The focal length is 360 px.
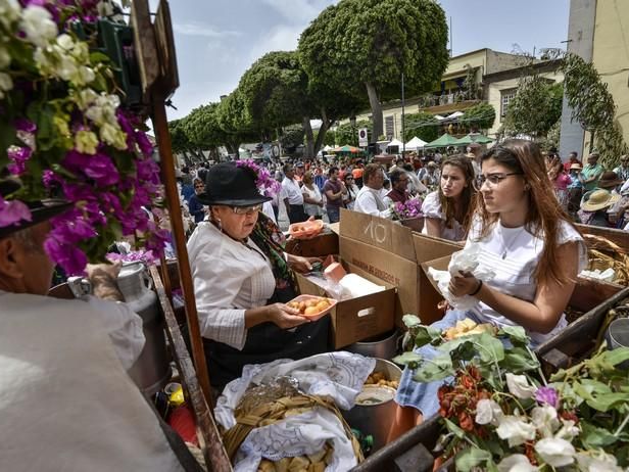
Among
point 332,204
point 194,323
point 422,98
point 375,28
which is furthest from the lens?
point 422,98

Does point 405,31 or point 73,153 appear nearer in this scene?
point 73,153

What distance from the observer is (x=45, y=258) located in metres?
0.94

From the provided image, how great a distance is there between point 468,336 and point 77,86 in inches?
46.6

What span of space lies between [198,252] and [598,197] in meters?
5.65

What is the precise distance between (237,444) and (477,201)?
205 centimetres

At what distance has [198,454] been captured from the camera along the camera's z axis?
1.33 m

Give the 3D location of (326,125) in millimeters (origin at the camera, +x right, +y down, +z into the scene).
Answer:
(835, -7618, 24486)

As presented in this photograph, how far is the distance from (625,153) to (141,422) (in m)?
13.5

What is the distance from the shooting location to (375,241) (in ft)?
9.65

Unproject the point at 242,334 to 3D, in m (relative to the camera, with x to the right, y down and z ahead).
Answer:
(-0.37, 0.51, 1.84)

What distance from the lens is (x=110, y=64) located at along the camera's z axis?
817 mm

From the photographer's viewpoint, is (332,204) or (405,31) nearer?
(332,204)

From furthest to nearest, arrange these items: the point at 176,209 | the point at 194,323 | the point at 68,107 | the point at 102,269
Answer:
1. the point at 102,269
2. the point at 194,323
3. the point at 176,209
4. the point at 68,107

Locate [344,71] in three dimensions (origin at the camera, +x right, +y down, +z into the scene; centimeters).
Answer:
(153, -829, 1787)

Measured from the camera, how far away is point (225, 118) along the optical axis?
34694 mm

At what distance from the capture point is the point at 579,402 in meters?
0.88

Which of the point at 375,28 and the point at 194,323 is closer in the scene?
the point at 194,323

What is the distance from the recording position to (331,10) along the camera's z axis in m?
17.9

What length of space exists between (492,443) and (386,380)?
4.59 feet

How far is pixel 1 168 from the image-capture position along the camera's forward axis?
624mm

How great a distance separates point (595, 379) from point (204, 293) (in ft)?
5.39

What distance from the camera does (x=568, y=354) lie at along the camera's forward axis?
5.03 feet
